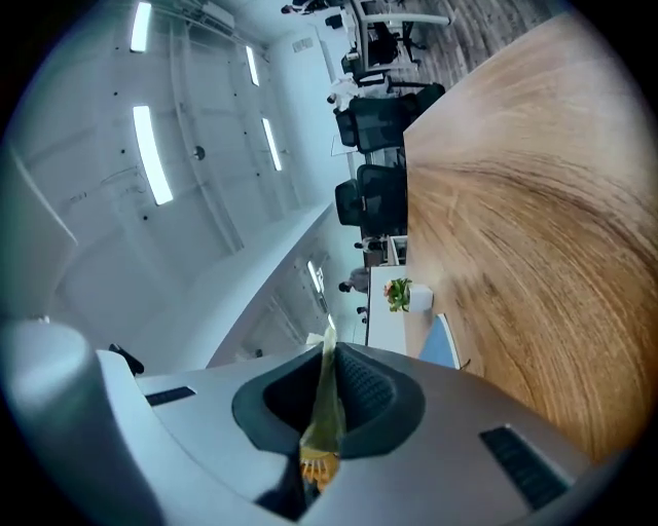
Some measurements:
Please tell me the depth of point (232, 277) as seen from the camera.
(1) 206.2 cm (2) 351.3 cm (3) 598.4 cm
1
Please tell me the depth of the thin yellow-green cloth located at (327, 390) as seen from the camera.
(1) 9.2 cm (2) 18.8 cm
1
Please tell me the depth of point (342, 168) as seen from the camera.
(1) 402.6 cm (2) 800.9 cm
1
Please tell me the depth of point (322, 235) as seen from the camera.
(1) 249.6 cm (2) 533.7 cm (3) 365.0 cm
2
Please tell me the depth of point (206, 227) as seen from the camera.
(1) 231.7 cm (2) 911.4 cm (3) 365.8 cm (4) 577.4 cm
1
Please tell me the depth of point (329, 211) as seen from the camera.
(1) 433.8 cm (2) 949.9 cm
1
